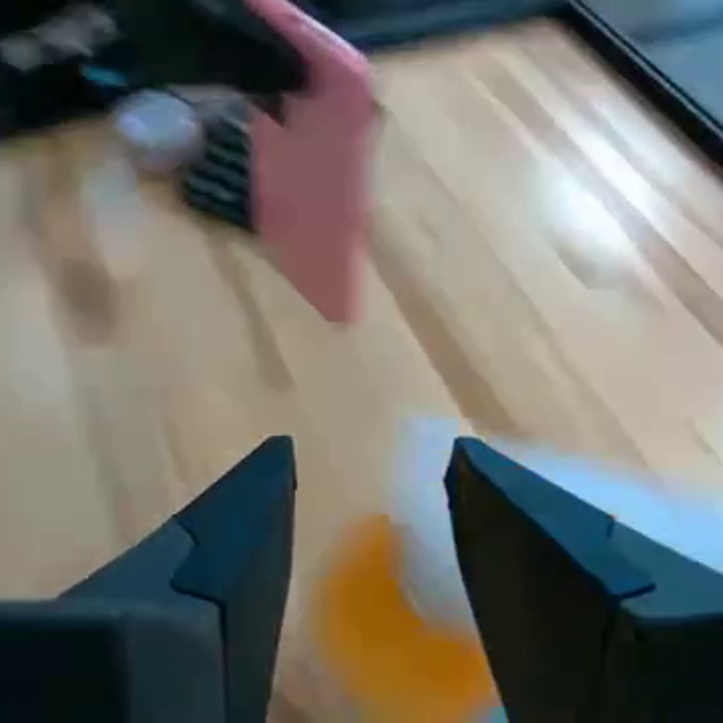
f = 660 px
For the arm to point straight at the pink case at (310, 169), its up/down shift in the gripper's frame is 3.5cm up.
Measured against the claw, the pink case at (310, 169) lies left.
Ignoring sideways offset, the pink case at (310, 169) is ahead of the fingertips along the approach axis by 18.2cm.
